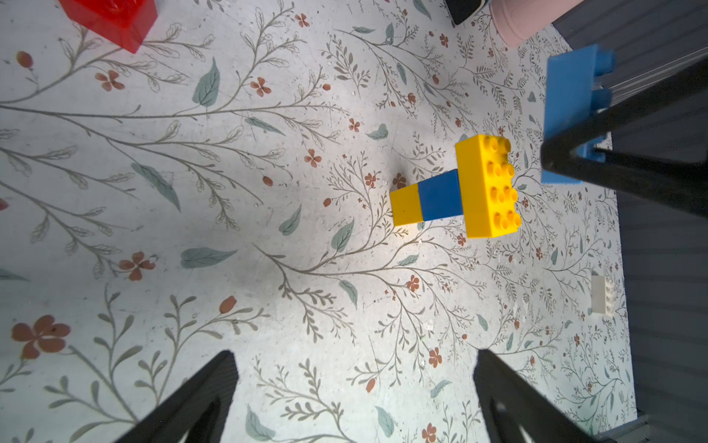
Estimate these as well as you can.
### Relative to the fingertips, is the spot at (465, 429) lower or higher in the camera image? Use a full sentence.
The spot at (465, 429) is lower in the camera image.

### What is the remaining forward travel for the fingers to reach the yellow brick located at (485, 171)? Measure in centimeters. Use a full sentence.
The axial distance from the jaws to the yellow brick located at (485, 171) is 8.2 centimeters.

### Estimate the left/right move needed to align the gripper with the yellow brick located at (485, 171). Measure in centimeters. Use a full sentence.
Laterally, the yellow brick located at (485, 171) lies away from the gripper tips by 7.9 centimeters right.

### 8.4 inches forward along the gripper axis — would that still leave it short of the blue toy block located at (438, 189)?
no

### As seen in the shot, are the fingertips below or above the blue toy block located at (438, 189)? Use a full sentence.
In the shot, the fingertips are below the blue toy block located at (438, 189).

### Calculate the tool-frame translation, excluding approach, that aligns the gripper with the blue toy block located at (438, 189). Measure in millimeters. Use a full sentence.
The sideways and vertical offset from the gripper's axis to the blue toy block located at (438, 189) is 64 millimeters right and 25 millimeters up.

